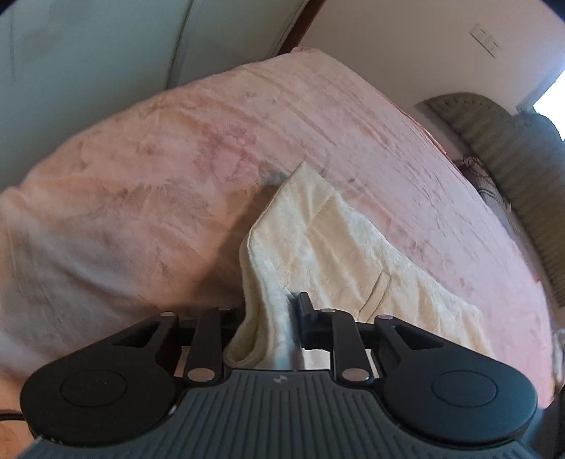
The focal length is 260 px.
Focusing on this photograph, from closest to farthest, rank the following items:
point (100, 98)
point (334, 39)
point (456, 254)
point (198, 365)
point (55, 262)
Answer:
point (198, 365) → point (55, 262) → point (456, 254) → point (100, 98) → point (334, 39)

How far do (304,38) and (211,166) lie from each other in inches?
55.53

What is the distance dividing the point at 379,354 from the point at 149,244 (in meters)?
0.138

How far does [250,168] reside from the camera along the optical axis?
8.31 inches

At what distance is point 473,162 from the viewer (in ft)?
3.418

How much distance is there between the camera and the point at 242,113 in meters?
0.235

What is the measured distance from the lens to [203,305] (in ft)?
0.502

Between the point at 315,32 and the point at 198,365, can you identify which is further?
the point at 315,32

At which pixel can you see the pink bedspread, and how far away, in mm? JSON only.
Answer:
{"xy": [141, 183], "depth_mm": 163}

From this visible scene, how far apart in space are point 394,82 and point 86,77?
1327 millimetres

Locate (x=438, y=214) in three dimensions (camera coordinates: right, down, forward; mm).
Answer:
(250, -38, 366)

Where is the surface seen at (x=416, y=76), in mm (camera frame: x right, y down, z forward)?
(684, -816, 1025)

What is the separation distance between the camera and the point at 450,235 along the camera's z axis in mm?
356

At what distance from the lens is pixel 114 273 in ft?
0.435

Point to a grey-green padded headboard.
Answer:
(511, 142)

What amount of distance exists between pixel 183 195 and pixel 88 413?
0.510 ft

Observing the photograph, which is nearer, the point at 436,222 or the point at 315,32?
the point at 436,222

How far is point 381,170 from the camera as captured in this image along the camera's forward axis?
32.7cm

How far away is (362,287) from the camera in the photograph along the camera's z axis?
0.188 m
